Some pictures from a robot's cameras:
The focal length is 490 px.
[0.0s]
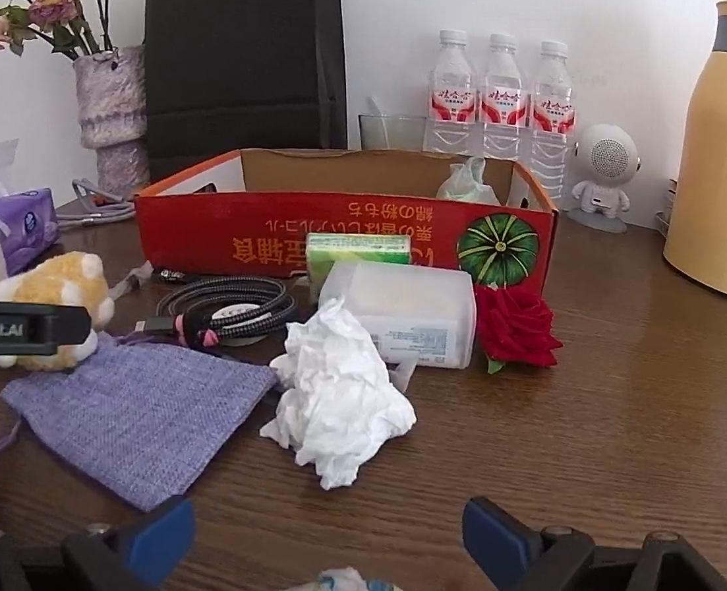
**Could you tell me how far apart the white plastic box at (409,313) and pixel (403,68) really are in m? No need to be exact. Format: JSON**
{"value_m": 0.48}

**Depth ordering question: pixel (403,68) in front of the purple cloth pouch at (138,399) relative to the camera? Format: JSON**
{"value": false}

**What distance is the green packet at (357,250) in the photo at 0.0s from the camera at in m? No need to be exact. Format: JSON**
{"value_m": 0.31}

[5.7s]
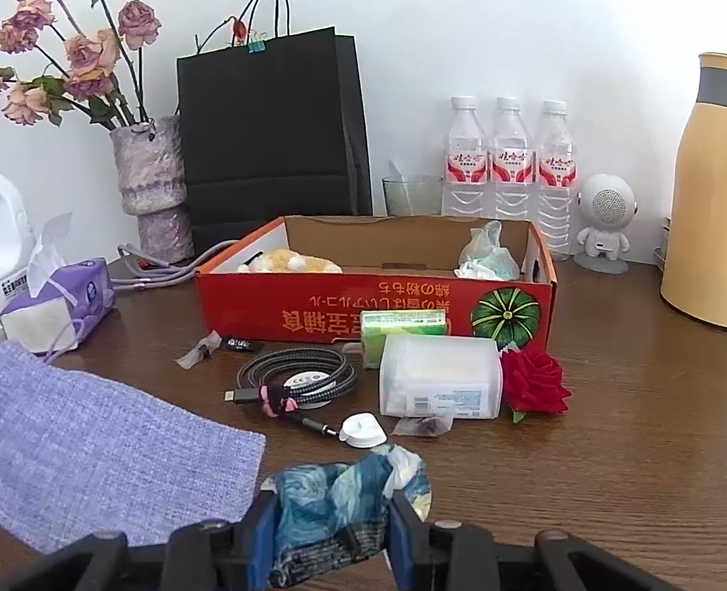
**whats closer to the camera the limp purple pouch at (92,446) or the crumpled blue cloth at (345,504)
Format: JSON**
{"value": "crumpled blue cloth"}

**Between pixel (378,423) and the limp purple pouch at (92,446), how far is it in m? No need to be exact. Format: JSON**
{"value_m": 0.21}

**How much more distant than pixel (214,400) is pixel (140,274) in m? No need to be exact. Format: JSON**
{"value_m": 0.33}

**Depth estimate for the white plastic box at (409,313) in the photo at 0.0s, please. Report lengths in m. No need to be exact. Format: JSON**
{"value_m": 0.25}

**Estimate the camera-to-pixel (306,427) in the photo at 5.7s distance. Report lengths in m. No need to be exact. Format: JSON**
{"value_m": 0.33}

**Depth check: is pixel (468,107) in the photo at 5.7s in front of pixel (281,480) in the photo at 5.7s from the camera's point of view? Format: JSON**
{"value": false}

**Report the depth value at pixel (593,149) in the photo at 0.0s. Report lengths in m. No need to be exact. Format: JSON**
{"value_m": 0.54}

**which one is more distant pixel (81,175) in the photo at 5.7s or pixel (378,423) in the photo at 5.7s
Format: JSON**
{"value": "pixel (81,175) in the photo at 5.7s"}

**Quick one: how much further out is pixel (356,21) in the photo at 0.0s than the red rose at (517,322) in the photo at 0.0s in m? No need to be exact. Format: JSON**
{"value_m": 0.34}

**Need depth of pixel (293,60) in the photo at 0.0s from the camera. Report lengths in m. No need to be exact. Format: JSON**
{"value_m": 0.53}

